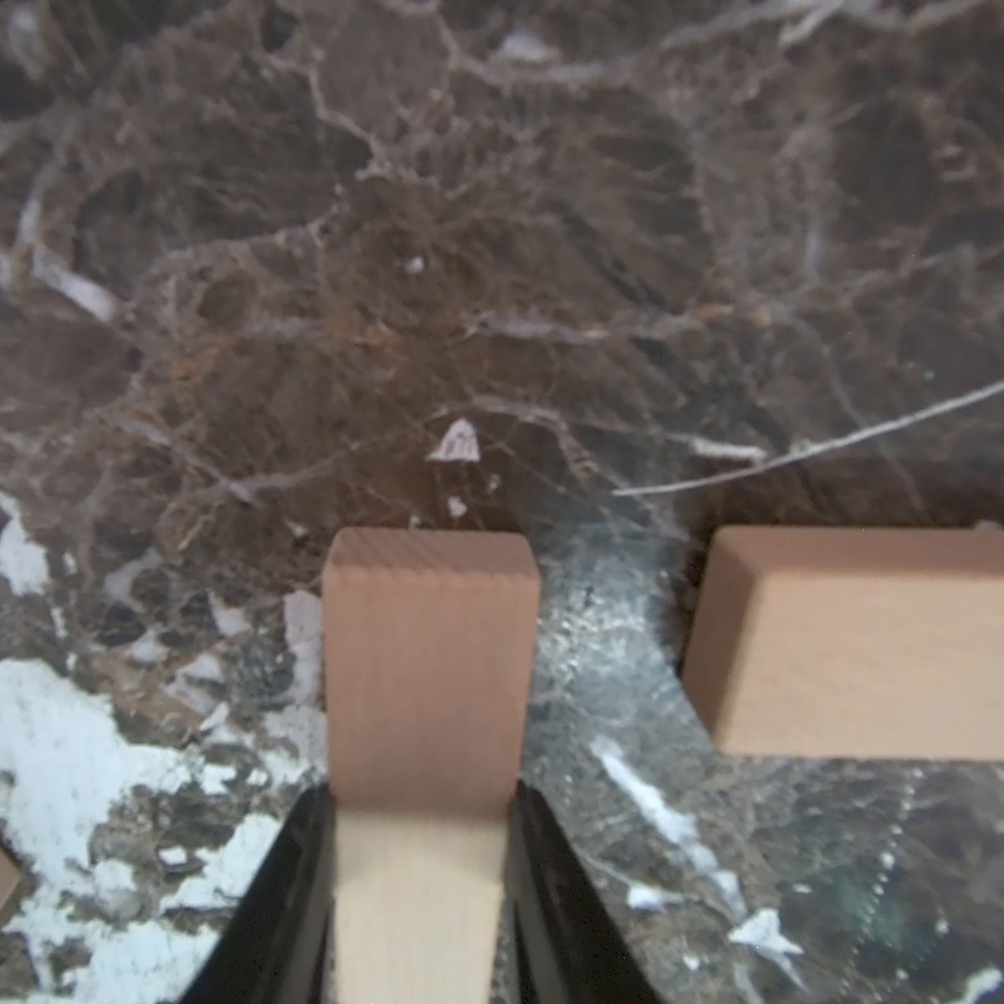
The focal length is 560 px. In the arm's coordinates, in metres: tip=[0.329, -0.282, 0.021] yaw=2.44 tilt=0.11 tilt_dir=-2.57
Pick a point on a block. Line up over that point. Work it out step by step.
Block: pixel (873, 642)
Going straight down, the gripper lands at: (425, 820)
Error right in the image ≈ 0.061 m
Error up in the image ≈ 0.036 m
Image right, in the arm's axes = (cos(yaw), sin(yaw)) = (cos(2.44), sin(2.44)) = (-0.764, 0.645)
Image up, in the arm's axes = (-sin(yaw), cos(yaw)) = (-0.645, -0.764)
Move = error right × image right + error up × image up = 0.061 × (-0.764, 0.645) + 0.036 × (-0.645, -0.764) = (-0.070, 0.012) m
New position = tip + move = (0.329, -0.282) + (-0.070, 0.012) = (0.259, -0.270) m
Distance to move = √((-0.070)² + 0.012²) = 0.071 m
Lined up to begin with (within 0.02 m)? 0.071 ≥ 0.02, so no
